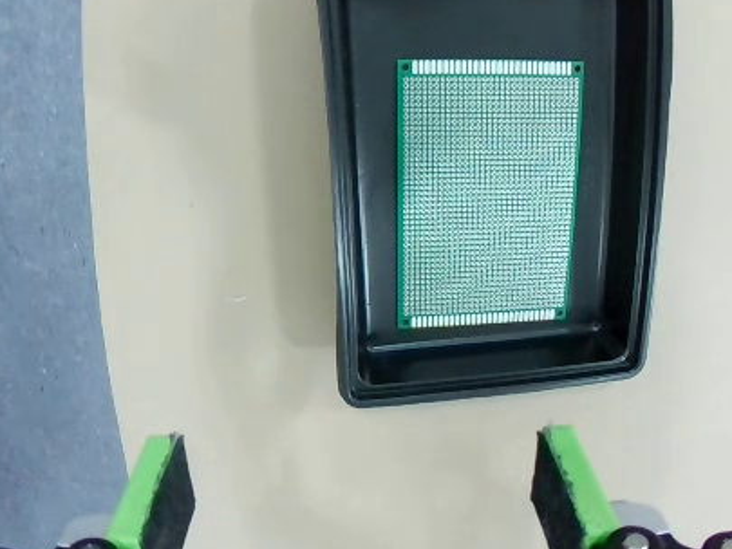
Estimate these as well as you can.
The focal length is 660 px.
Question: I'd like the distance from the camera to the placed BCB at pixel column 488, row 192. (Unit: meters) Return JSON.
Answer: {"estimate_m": 0.273}

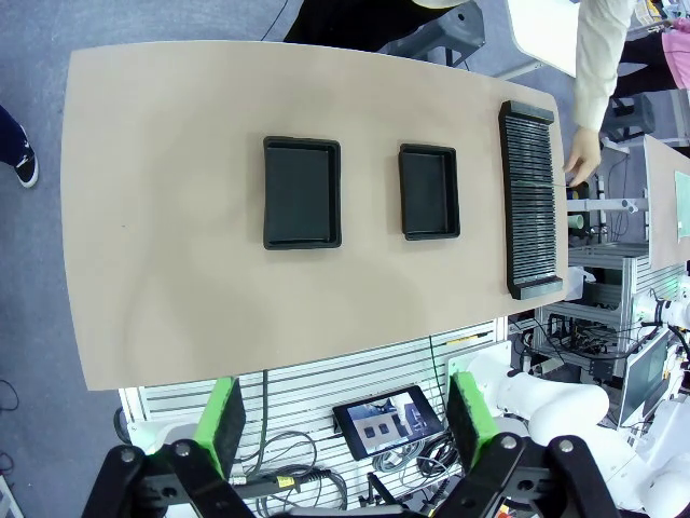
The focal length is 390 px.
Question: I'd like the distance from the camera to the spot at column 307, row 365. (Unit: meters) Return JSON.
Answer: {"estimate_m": 0.860}

